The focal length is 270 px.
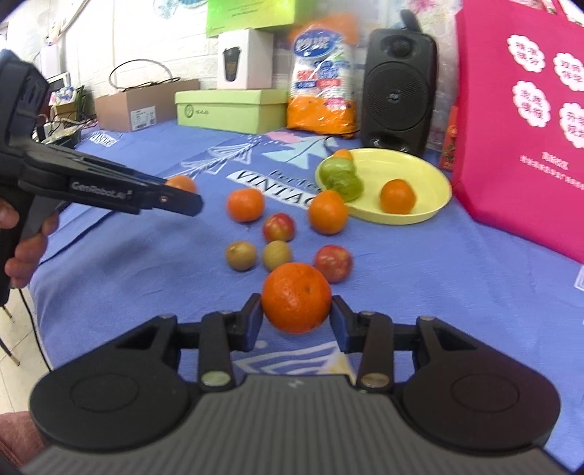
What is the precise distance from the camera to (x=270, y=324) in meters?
0.181

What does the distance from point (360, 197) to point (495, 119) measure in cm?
21.8

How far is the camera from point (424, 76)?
341 mm

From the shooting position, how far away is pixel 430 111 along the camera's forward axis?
36.8 centimetres

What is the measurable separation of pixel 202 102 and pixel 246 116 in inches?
5.61

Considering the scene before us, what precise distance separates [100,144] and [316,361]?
0.735 m

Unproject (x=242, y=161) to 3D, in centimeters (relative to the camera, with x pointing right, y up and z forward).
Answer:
(-8.3, 11.7, 41.9)

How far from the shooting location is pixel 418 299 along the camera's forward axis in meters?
0.206

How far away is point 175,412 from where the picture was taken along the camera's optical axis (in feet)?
0.138

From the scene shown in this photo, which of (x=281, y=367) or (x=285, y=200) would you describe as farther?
(x=285, y=200)

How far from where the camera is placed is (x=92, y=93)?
3.726ft

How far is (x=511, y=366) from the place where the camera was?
49mm

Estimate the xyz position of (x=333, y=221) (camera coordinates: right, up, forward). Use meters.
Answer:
(0.038, 0.013, 0.264)

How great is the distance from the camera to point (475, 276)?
0.224 metres

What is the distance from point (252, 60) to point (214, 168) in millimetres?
308

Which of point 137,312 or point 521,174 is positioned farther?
point 521,174

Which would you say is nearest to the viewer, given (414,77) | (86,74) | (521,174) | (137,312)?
(137,312)

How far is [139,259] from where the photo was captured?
0.769ft

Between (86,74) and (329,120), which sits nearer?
(329,120)

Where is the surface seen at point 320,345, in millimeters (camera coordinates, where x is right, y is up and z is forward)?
(17, -73, 170)

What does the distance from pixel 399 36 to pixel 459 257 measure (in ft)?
1.165

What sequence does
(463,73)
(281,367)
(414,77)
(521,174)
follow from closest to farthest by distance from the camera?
(281,367), (521,174), (463,73), (414,77)

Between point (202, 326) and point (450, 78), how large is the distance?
0.578 m
